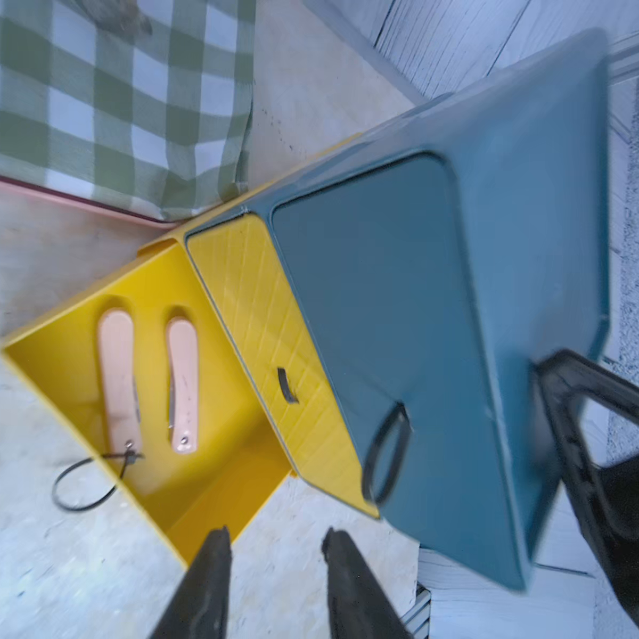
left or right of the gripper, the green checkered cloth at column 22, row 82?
left
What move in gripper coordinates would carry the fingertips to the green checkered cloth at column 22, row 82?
left by 13.7cm / up by 11.7cm / forward by 17.6cm
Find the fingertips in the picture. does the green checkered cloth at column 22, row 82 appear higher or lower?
higher
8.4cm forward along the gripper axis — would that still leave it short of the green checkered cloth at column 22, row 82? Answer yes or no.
yes
